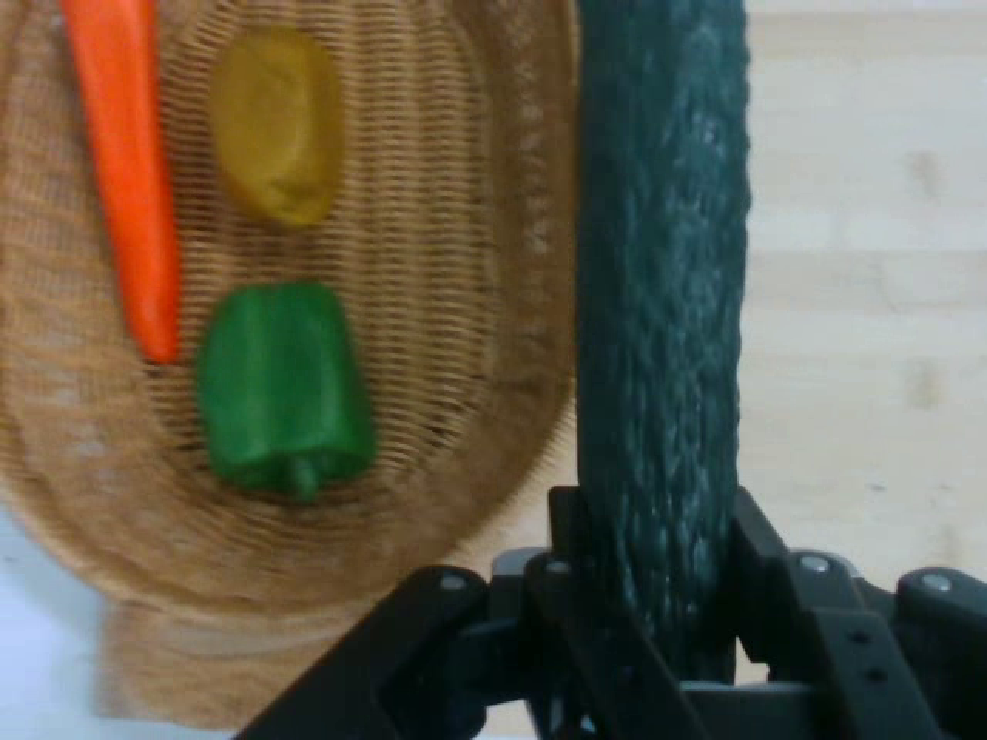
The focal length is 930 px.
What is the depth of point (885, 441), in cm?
40.8
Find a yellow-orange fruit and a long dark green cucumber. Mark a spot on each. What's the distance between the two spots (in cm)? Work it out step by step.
Yellow-orange fruit: pixel (276, 124), depth ≈ 39.5 cm
Long dark green cucumber: pixel (665, 293), depth ≈ 14.6 cm
Offset in the image plane ≈ 15.0 cm
Depth offset = 39.5 − 14.6 = 24.9 cm
Total distance = √(offset in the image plane² + depth offset²) = √(15.0² + 24.9²) = 29.1 cm
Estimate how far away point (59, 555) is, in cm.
35.5
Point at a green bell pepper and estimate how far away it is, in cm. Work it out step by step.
Pixel: (286, 389)
Edges: (257, 284), (304, 501)
Span in pixels = √((304 − 257)² + (501 − 284)²) = 222 px
True span ≈ 9.2 cm
Distance = focal length × true span / span in pixels = 930 × 9.2 / 222 = 38.5 cm
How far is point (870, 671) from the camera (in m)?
0.102
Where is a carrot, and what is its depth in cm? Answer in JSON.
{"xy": [127, 171], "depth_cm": 41.3}
